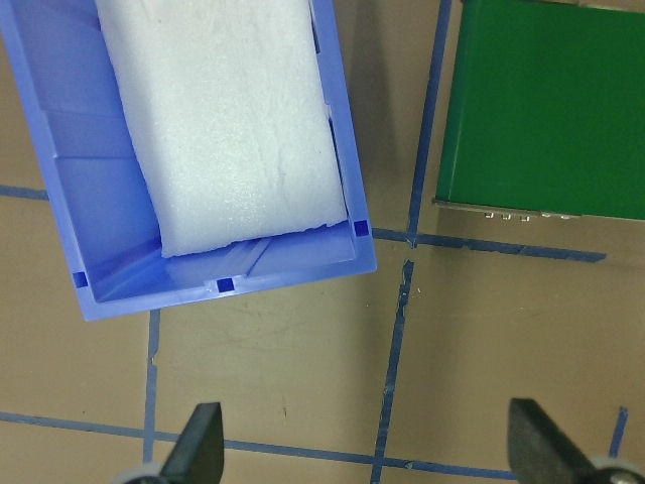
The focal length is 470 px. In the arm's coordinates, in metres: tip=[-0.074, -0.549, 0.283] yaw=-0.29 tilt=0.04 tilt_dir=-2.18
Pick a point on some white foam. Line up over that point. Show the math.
White foam: pixel (218, 76)
Spot straight below the gripper: (343, 259)
Offset right in the image ≈ -0.102 m
Offset up in the image ≈ 0.164 m
Image right, in the arm's axes = (cos(yaw), sin(yaw)) = (cos(-0.29), sin(-0.29)) = (0.958, -0.286)
Image up, in the arm's axes = (-sin(yaw), cos(yaw)) = (0.286, 0.958)
Move = offset right × image right + offset up × image up = -0.102 × (0.958, -0.286) + 0.164 × (0.286, 0.958) = (-0.051, 0.186) m
Goal = tip + move = (-0.074, -0.549) + (-0.051, 0.186) = (-0.125, -0.363) m
Length of the move = √((-0.051)² + 0.186²) = 0.193 m
Lined up to begin with (within 0.02 m)? 0.193 ≥ 0.02, so no
